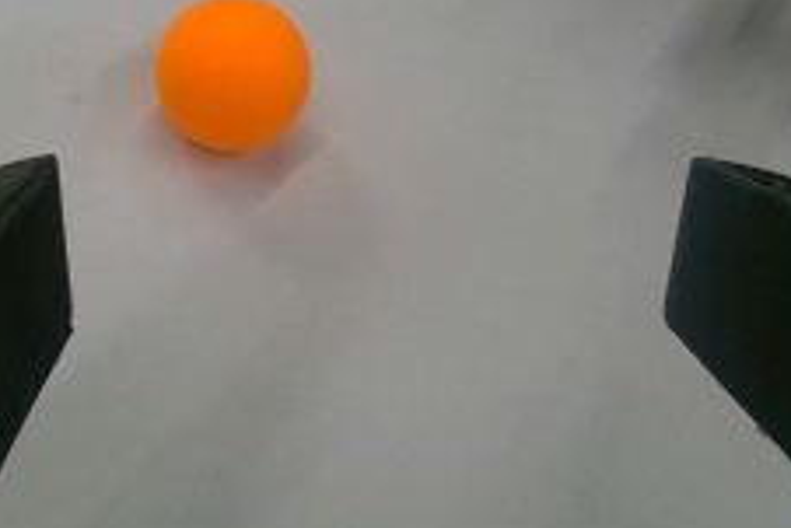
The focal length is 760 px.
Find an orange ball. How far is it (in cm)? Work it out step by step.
Location: (232, 57)
Opposite edges: (159, 73), (309, 73)
Span in the image = 309 − 159 = 150 px
Physical span ≈ 3.8 cm
Distance = focal length × physical span / span in the image = 760 × 3.8 / 150 = 19.3 cm
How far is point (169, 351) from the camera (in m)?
0.175
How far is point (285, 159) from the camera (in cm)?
21.2
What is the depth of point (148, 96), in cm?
21.5
